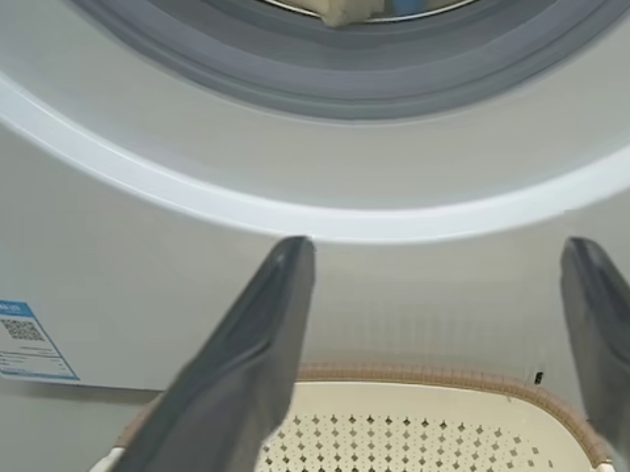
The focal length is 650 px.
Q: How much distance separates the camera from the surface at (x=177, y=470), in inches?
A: 2.9 in
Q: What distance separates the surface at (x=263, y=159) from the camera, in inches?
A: 14.9 in
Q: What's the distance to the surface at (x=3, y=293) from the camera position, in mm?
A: 495 mm
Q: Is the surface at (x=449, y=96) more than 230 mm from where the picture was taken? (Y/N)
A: Y
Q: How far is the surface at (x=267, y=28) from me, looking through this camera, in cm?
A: 35.3 cm
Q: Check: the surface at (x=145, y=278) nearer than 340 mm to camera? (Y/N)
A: N
